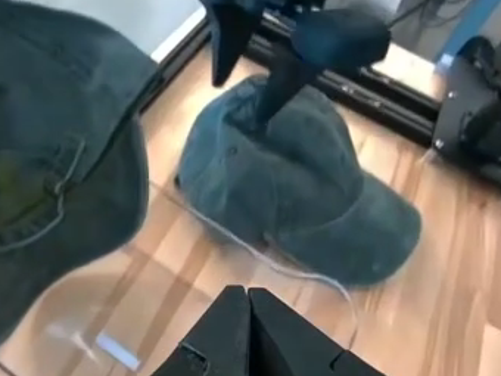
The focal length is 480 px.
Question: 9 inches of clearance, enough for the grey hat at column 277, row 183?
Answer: yes

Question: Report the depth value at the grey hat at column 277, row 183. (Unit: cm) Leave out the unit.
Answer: 41.2

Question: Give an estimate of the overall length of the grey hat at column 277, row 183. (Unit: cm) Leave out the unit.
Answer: 24.3

